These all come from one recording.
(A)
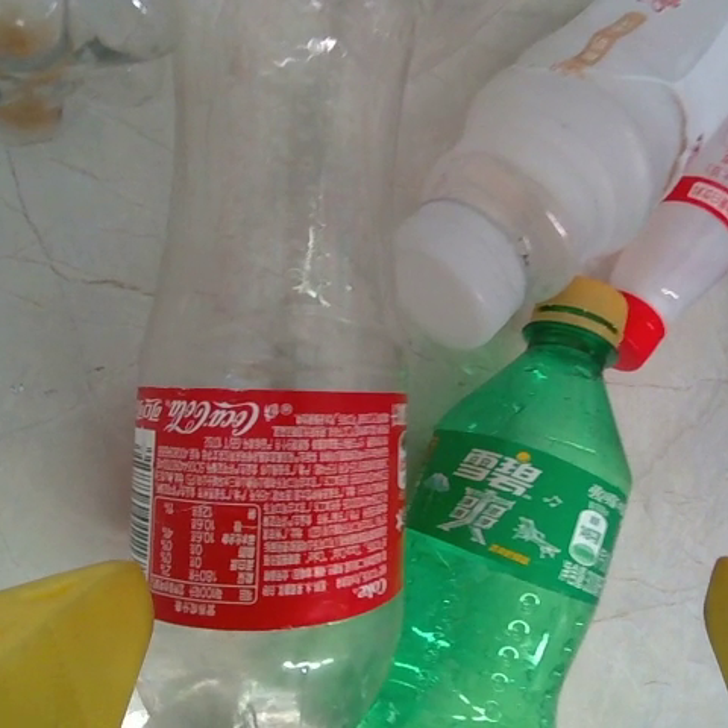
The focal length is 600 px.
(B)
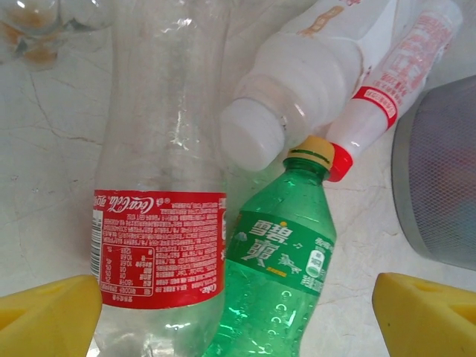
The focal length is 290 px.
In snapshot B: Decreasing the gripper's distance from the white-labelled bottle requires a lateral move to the right.
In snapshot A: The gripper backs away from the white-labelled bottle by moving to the left.
